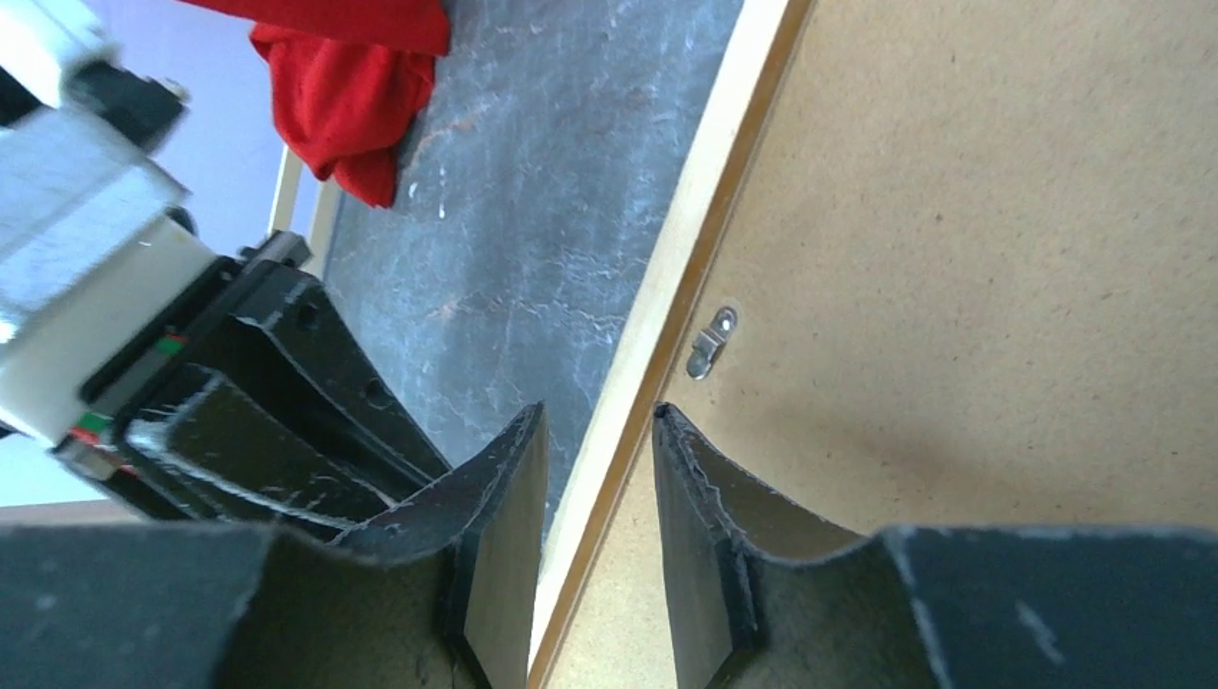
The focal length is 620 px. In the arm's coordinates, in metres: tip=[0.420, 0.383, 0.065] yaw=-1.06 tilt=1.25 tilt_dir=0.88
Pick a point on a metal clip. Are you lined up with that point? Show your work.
Metal clip: at (713, 338)
Spot straight below the gripper: (700, 424)
Offset right in the image ≈ 0.008 m
Offset up in the image ≈ 0.024 m
Image right, in the arm's axes = (cos(yaw), sin(yaw)) = (cos(-1.06), sin(-1.06)) = (0.489, -0.872)
Image up, in the arm's axes = (-sin(yaw), cos(yaw)) = (0.872, 0.489)
Move = offset right × image right + offset up × image up = 0.008 × (0.489, -0.872) + 0.024 × (0.872, 0.489) = (0.025, 0.005) m
New position = tip + move = (0.420, 0.383) + (0.025, 0.005) = (0.445, 0.388) m
Length of the move = √(0.025² + 0.005²) = 0.025 m
Lined up (within 0.02 m)? 0.025 ≥ 0.02, so no
